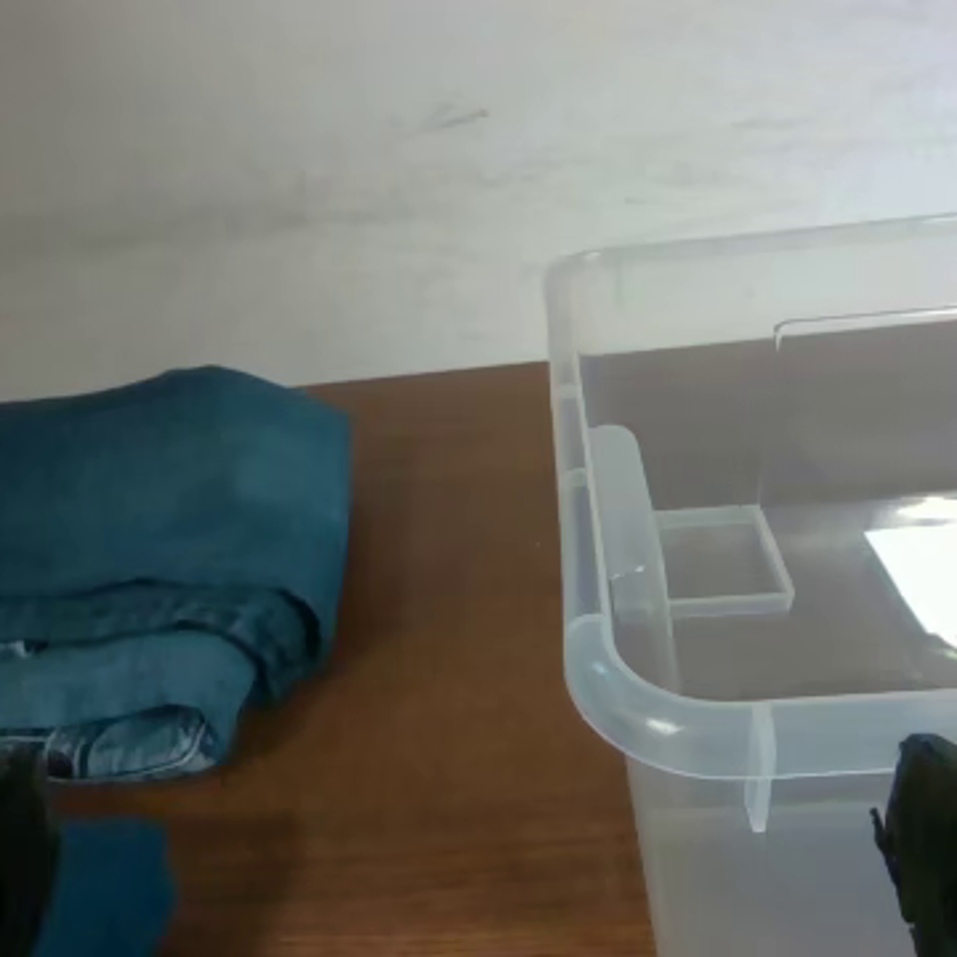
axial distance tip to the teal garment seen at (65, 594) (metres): 0.228
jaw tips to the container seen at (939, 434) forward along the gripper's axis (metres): 0.297
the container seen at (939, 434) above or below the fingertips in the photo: above
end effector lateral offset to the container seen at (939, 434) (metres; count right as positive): +0.214
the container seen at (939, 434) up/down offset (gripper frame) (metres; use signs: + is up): -0.084
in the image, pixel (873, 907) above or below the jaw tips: below
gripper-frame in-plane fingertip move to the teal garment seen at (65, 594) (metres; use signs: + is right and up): [-0.171, -0.127]
